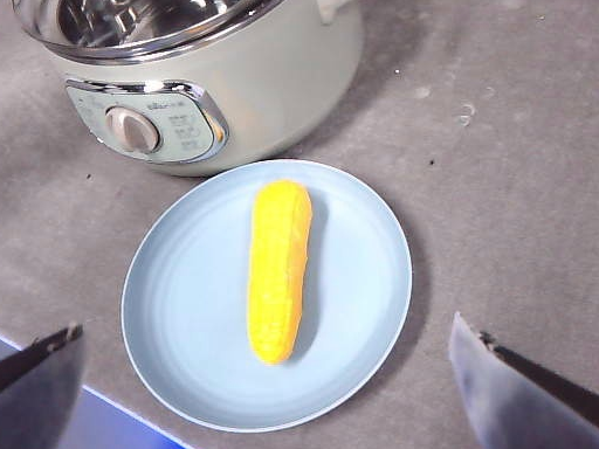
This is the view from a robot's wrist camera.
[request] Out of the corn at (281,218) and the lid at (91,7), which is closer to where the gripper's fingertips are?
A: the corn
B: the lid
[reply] A: the corn
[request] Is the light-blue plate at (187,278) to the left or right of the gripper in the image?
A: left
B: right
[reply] A: left
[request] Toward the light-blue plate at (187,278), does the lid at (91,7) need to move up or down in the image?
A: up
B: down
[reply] B: down
